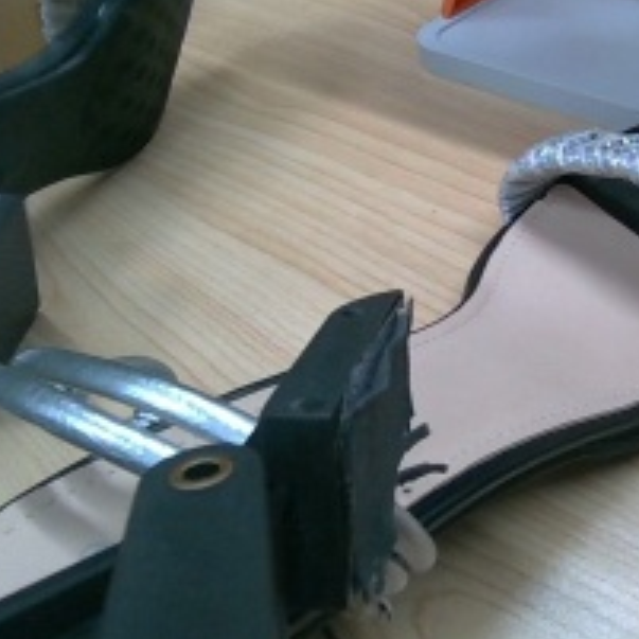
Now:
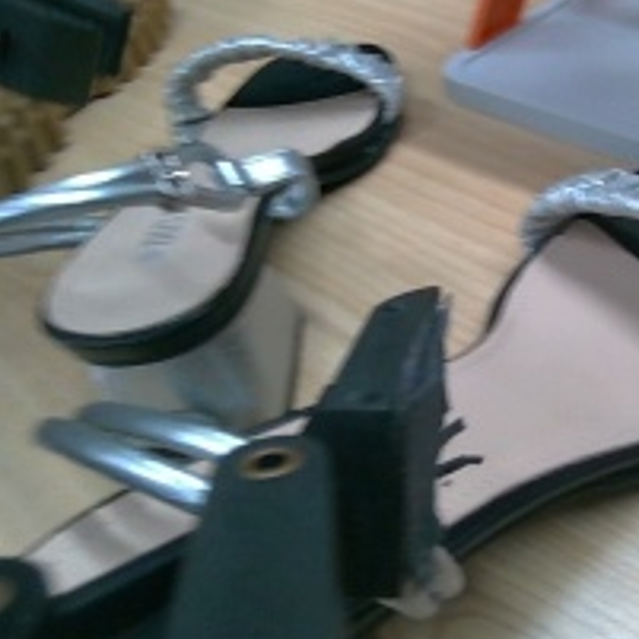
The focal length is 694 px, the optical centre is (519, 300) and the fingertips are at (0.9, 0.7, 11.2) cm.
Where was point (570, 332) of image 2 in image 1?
[551, 296]
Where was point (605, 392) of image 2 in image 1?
[589, 357]
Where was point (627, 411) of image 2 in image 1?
[613, 377]
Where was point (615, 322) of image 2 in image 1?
[598, 286]
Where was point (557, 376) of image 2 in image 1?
[538, 342]
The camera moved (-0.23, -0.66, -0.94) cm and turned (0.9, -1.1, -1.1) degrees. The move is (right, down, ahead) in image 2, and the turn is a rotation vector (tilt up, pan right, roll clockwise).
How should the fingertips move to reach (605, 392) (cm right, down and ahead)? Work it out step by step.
Same point in image 1: (589, 357)
Lens distortion: small
Corrected for the turn = (589, 357) rotated by (-0.9, 1.1, 1.1) degrees = (601, 370)
Parallax in y = 370 - 392 = -22 px
Pixels from centre = 370 - 300 = 70 px
Depth = (focal length × move down - pixels from centre × move ahead) / parallax = (694 × (-0.66) - 70 × (-0.94)) / (-22) = (-458.04 - (-65.8)) / (-22) = -392.24 / (-22) = 17.8 cm
Right of the camera = (x - centre x) × depth / focal length = (605 - 519) × 17.8 / 694 = 2.2 cm
Down from the camera = (y - centre y) × depth / focal length = (392 - 300) × 17.8 / 694 = 2.4 cm
Offset = (right, down, depth) - fingertips = (2.2, 2.4, 17.8) - (0.9, 0.7, 11.2) = (1.3, 1.7, 6.6) cm
Is that point where the fingertips would close? no
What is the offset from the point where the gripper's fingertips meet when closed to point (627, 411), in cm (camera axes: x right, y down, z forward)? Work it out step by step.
Same point in image 1: (613, 377)
Lens distortion: small
Corrected for the turn = (613, 377) rotated by (-0.9, 1.1, 1.1) degrees = (625, 390)
Parallax in y = 390 - 411 = -21 px
Pixels from centre = 390 - 300 = 90 px
Depth = (focal length × move down - pixels from centre × move ahead) / parallax = (694 × (-0.66) - 90 × (-0.94)) / (-21) = (-458.04 - (-84.6)) / (-21) = -373.44 / (-21) = 17.8 cm
Right of the camera = (x - centre x) × depth / focal length = (627 - 519) × 17.8 / 694 = 2.8 cm
Down from the camera = (y - centre y) × depth / focal length = (411 - 300) × 17.8 / 694 = 2.8 cm
Offset = (right, down, depth) - fingertips = (2.8, 2.8, 17.8) - (0.9, 0.7, 11.2) = (1.9, 2.1, 6.6) cm
Is that point where the fingertips would close? no
